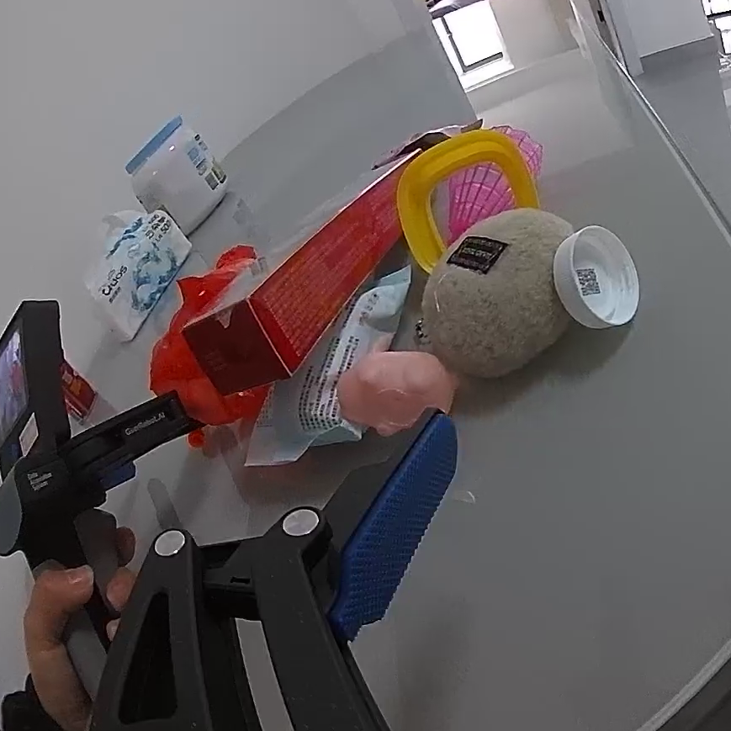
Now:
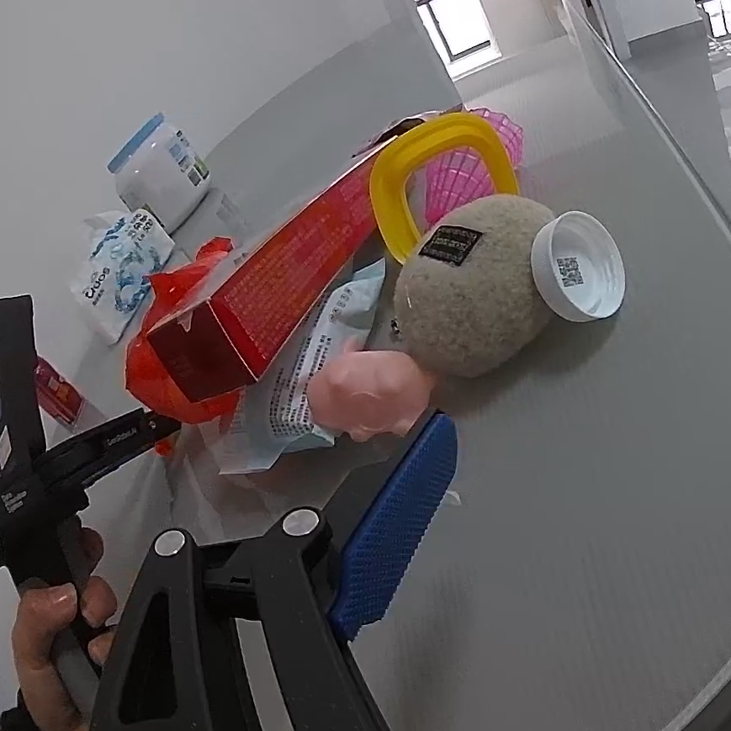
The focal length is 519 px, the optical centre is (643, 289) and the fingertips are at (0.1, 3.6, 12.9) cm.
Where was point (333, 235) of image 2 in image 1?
[361, 242]
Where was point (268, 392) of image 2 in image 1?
[298, 388]
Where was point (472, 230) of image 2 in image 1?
[498, 241]
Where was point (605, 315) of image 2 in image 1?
[620, 322]
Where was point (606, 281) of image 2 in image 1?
[621, 290]
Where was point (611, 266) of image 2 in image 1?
[626, 277]
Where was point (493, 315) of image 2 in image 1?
[516, 320]
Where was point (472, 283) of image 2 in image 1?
[497, 290]
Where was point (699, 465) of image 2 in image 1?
[705, 464]
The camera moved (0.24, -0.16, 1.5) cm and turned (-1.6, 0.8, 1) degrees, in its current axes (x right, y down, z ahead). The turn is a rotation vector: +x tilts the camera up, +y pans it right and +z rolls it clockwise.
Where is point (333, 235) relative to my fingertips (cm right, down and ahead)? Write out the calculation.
In image 1: (361, 242)
Lens distortion: too large to triangulate
Depth by eye ≈ 21.0 cm
Right of the camera ≈ -14.5 cm
Down from the camera ≈ -2.5 cm
From the fingertips = (right, down, depth) − fingertips = (-14.5, -2.5, 21.0) − (0.1, 3.6, 12.9) = (-14.6, -6.1, 8.1) cm
If I closed now, would that point be between the fingertips? no
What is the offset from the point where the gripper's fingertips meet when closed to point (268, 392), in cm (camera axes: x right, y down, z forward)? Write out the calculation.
In image 1: (298, 388)
Lens distortion: too large to triangulate
Depth by eye ≈ 16.6 cm
Right of the camera ≈ -15.1 cm
Down from the camera ≈ 4.2 cm
From the fingertips = (right, down, depth) − fingertips = (-15.1, 4.2, 16.6) − (0.1, 3.6, 12.9) = (-15.2, 0.6, 3.7) cm
If I closed now, would that point be between the fingertips? no
